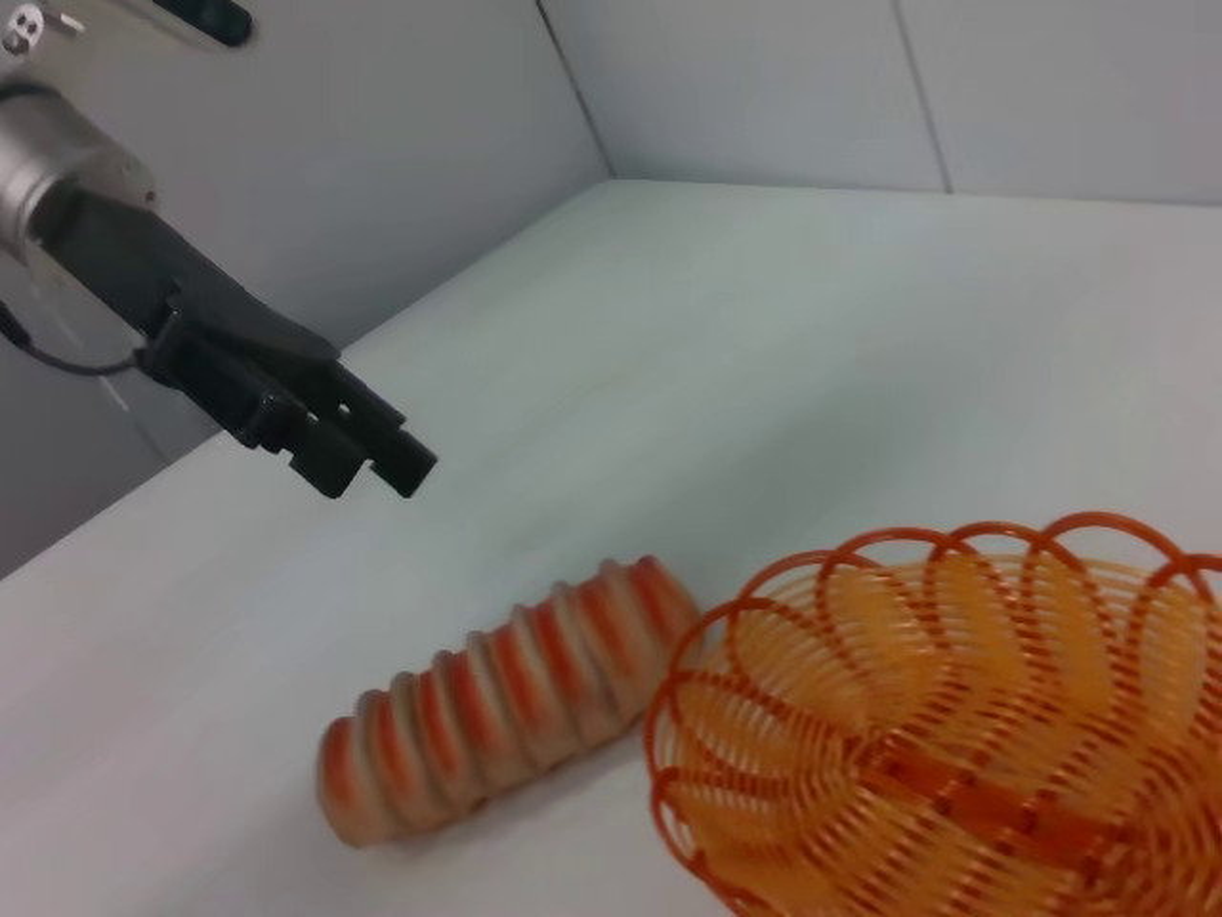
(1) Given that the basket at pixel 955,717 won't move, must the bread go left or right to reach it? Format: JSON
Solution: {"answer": "right"}
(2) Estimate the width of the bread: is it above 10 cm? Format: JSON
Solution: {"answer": false}
